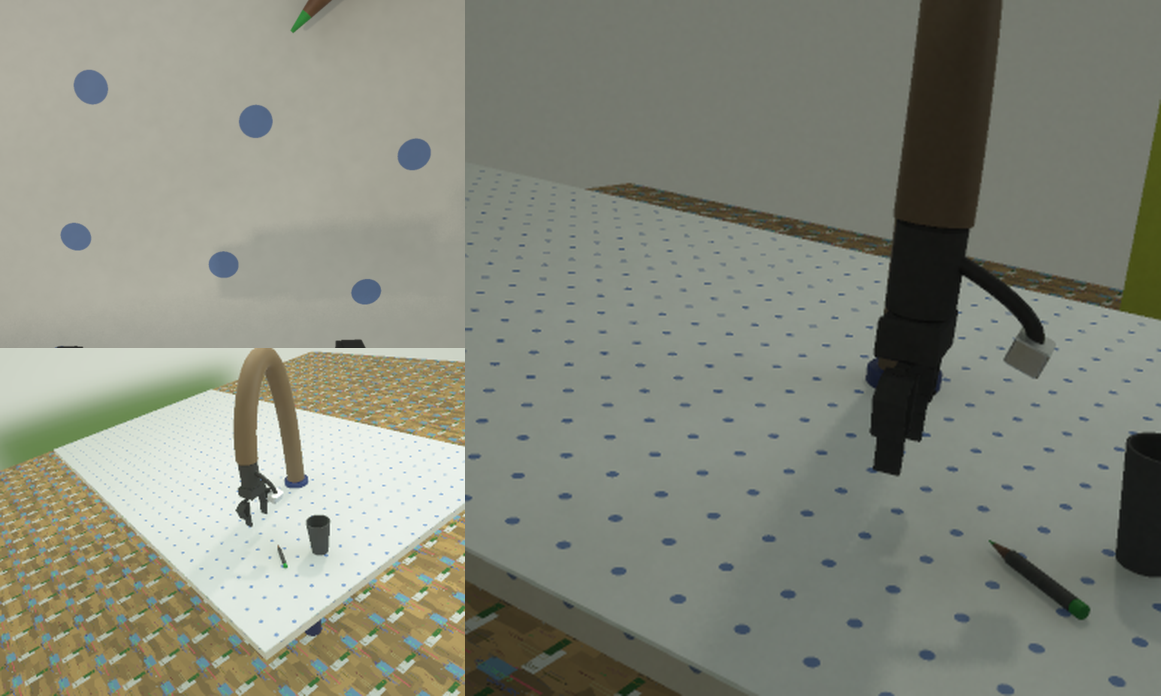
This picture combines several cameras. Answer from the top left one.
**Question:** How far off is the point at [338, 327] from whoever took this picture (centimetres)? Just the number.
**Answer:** 18.3

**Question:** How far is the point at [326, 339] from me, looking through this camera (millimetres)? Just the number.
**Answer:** 185

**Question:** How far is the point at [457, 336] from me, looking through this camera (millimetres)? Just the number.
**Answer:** 183

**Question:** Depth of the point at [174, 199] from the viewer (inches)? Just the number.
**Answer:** 6.6

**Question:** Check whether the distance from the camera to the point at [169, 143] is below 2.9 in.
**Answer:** no

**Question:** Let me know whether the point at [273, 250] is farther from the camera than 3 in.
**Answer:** yes

